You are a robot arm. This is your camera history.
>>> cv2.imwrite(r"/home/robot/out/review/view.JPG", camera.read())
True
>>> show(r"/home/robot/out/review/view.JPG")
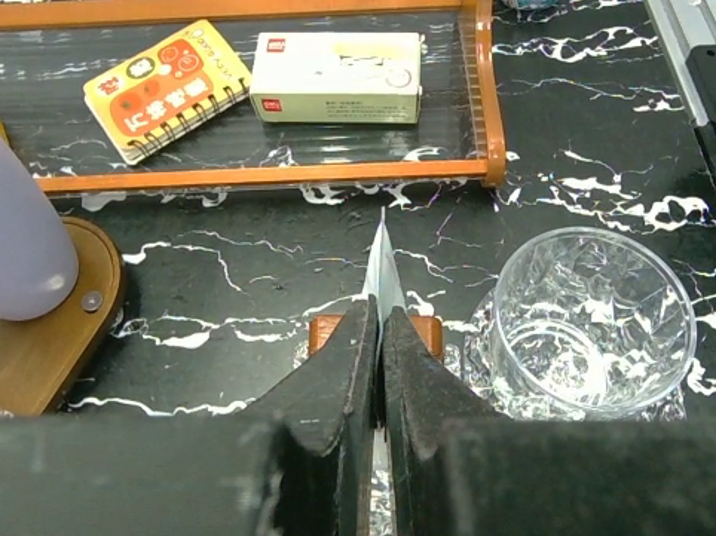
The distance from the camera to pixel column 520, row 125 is 40.6 centimeters.
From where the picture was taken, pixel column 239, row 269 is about 36.6 centimeters away.
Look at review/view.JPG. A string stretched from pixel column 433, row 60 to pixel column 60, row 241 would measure 28.4 centimeters.
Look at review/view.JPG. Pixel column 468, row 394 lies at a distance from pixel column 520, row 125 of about 35.3 centimeters.
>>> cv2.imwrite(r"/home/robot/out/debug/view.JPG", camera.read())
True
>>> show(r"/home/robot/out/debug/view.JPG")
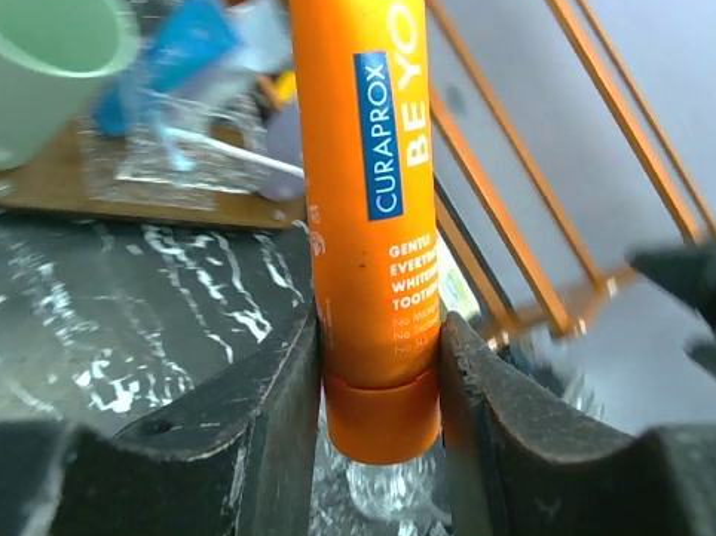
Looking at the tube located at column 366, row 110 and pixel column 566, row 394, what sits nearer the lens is the tube located at column 366, row 110.
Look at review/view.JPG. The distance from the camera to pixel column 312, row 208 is 38.3 centimeters.
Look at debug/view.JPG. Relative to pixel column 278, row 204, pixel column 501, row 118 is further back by 8.4 centimeters.
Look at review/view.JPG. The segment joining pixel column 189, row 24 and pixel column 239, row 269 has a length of 22.2 centimeters.
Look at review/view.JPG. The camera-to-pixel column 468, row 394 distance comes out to 8.9 centimeters.
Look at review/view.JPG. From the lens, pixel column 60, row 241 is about 31.5 centimeters away.
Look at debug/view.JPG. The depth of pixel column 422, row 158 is 11.9 centimeters.
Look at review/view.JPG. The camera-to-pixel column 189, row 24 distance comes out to 45.7 centimeters.
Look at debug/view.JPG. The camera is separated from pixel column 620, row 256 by 77.2 centimeters.
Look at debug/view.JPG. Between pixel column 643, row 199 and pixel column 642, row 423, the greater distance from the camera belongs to pixel column 642, row 423.
